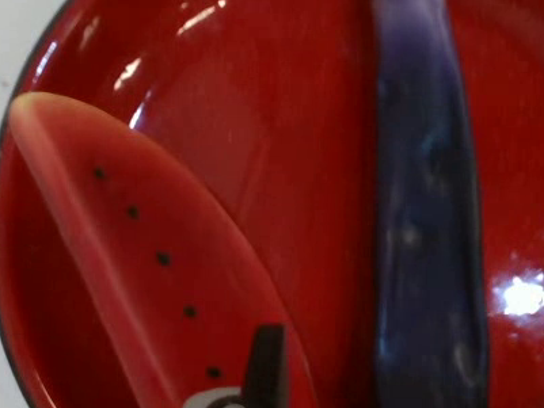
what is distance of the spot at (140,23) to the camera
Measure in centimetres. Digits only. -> 30.8
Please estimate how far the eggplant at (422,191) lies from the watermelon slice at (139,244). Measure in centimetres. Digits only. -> 8.8
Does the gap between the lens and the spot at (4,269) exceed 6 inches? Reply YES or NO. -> YES.
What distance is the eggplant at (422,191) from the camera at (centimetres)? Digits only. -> 25.4
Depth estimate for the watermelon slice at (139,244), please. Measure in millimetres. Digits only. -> 239
